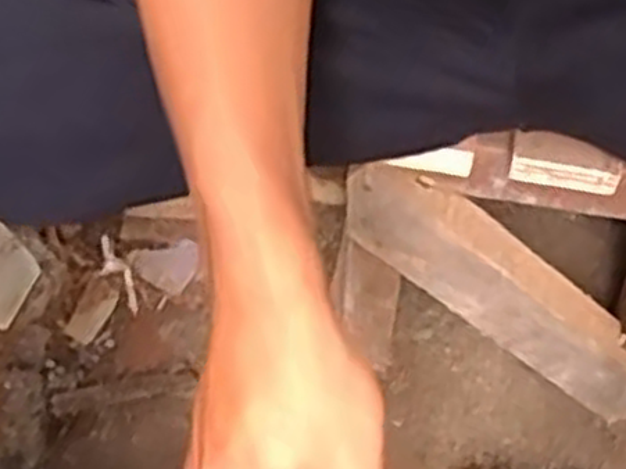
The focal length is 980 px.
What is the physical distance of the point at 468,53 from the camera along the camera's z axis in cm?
38.8

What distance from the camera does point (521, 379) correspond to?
70.6 cm

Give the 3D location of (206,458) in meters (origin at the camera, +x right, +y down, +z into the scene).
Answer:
(-0.037, 0.078, 0.343)

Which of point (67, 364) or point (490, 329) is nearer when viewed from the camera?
point (490, 329)

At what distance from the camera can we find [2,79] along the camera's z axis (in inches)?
15.45

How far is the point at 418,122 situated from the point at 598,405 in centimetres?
32.7

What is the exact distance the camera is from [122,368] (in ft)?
2.395

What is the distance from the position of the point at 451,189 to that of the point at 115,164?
213mm

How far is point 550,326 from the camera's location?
0.607 m

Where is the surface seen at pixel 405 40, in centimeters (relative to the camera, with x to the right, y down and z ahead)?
(3.8, -7.8, 39.8)

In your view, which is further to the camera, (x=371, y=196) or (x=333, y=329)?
(x=371, y=196)

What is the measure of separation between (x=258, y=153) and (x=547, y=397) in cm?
43.4

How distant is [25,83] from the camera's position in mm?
397

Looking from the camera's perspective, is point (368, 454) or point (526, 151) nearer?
point (368, 454)

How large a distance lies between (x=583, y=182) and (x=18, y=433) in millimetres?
425

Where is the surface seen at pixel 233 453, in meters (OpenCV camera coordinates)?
(-0.027, 0.074, 0.334)

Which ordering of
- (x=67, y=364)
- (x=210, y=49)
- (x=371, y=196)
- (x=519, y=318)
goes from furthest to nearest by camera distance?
1. (x=67, y=364)
2. (x=519, y=318)
3. (x=371, y=196)
4. (x=210, y=49)

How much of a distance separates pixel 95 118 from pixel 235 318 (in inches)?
4.83

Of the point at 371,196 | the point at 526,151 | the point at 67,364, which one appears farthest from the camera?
the point at 67,364

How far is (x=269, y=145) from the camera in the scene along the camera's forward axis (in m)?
0.335

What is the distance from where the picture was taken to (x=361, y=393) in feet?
1.107

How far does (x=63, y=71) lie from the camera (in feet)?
1.308

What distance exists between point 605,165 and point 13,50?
0.285 meters
